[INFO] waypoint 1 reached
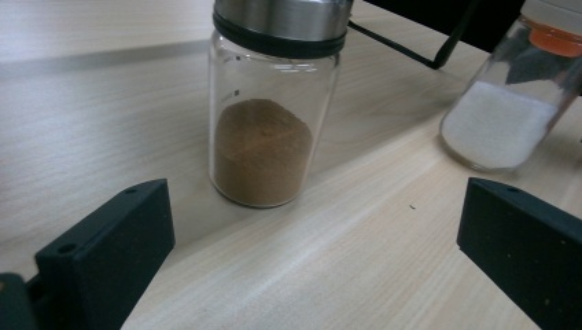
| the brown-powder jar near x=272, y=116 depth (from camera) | 141 millimetres. |
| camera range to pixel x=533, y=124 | 206 millimetres. |
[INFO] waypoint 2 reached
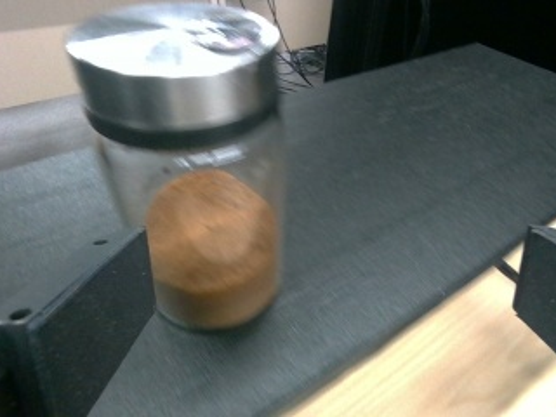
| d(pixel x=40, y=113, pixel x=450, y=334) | 2146 millimetres. |
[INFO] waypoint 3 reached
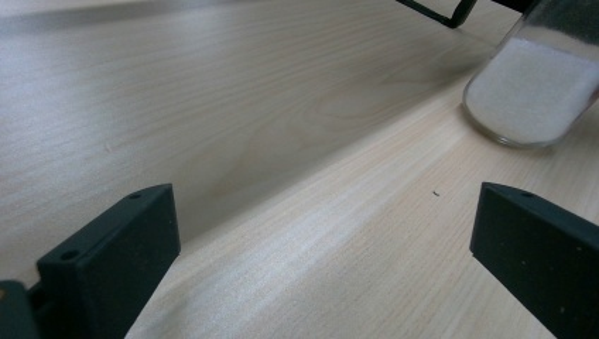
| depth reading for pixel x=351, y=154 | 192 millimetres. |
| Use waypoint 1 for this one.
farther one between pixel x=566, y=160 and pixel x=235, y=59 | Pixel x=566, y=160. |
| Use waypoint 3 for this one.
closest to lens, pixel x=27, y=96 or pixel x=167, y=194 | Pixel x=167, y=194. |
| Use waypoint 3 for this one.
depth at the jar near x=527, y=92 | 191 millimetres. |
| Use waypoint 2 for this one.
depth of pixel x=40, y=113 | 1939 millimetres. |
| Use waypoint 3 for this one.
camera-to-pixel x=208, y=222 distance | 141 millimetres. |
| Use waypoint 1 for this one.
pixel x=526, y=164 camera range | 274 millimetres. |
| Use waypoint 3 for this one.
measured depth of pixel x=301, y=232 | 147 millimetres. |
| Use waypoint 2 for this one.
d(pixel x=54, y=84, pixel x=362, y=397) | 1469 millimetres. |
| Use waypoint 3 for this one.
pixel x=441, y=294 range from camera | 138 millimetres. |
